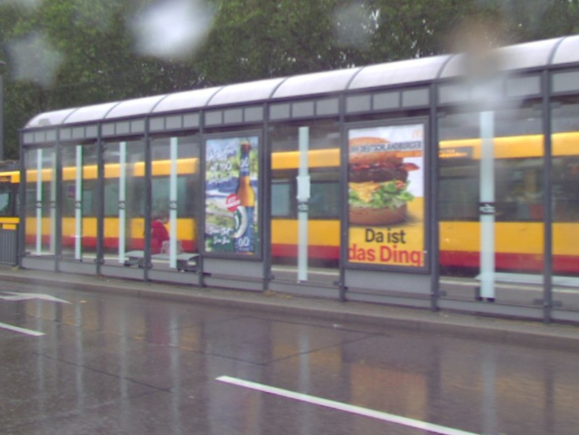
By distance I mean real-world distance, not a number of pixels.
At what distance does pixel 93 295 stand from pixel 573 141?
950 centimetres

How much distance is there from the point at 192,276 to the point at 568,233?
7544 millimetres

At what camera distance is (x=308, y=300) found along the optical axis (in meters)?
9.84

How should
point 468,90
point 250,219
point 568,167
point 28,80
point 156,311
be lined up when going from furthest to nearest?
point 28,80, point 568,167, point 156,311, point 250,219, point 468,90

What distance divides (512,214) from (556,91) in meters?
7.47

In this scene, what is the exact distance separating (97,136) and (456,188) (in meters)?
7.21

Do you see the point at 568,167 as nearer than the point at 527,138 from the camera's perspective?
No

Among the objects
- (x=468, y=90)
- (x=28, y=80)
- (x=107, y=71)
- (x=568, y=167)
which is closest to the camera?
(x=468, y=90)

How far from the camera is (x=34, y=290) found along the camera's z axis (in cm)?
1262

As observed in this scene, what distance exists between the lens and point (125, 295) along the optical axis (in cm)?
1143

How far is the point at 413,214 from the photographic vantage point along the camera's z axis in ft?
28.5

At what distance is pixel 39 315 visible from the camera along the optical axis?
14369 millimetres

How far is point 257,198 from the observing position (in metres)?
10.4

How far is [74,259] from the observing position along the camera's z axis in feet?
51.6

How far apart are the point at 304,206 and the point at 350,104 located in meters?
1.52

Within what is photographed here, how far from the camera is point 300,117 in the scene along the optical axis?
32.4 ft

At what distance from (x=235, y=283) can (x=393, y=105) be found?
145 inches

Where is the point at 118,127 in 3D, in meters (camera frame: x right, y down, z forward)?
(-3.03, -1.55, 12.59)

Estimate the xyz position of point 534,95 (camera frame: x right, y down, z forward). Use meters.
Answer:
(2.69, -1.30, 7.71)

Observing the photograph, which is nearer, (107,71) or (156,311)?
(156,311)

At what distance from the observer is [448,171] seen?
333 inches

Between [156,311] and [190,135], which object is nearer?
[156,311]

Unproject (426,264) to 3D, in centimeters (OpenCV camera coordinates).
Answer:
(167, 55, 863)
